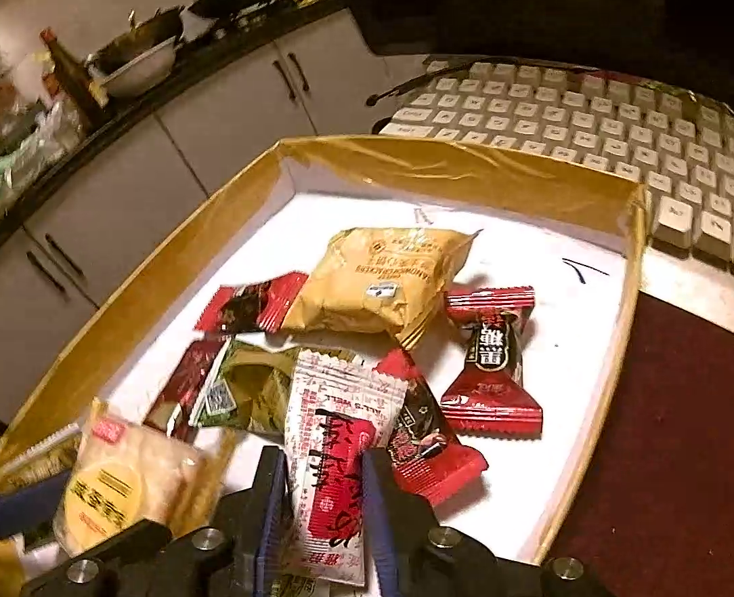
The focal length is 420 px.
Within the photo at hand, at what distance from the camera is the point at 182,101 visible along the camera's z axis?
2.676ft

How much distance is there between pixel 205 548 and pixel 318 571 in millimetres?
51

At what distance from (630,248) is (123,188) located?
91.4 cm

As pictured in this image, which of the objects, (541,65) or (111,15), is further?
(111,15)

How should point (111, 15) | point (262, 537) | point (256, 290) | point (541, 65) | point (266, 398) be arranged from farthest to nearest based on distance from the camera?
point (111, 15), point (541, 65), point (256, 290), point (266, 398), point (262, 537)

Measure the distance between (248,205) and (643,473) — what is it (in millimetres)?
259

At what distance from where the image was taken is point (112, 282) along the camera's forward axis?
821mm

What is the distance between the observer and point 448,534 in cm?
7.6

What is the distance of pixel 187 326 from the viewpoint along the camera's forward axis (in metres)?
0.227

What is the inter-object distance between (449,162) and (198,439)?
18.5 cm

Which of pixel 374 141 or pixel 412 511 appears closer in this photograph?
pixel 412 511

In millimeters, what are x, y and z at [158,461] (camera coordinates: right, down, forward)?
(-78, 60, 136)

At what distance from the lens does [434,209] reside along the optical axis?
9.11 inches

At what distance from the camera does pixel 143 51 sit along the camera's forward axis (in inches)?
33.24

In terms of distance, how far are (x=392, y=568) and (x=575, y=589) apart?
0.037 metres

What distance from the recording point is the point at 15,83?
31.28 inches

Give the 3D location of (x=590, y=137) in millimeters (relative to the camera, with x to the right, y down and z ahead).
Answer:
(130, -95, 206)

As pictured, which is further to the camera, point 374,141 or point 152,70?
point 152,70

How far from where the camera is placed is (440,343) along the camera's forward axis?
171 mm

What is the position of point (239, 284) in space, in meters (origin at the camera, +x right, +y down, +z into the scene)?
(-0.074, -0.009, 0.238)

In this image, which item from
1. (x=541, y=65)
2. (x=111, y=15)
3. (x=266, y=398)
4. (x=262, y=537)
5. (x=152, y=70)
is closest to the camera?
(x=262, y=537)

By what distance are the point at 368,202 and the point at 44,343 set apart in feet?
2.829

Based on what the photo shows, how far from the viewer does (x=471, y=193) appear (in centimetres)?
21.5
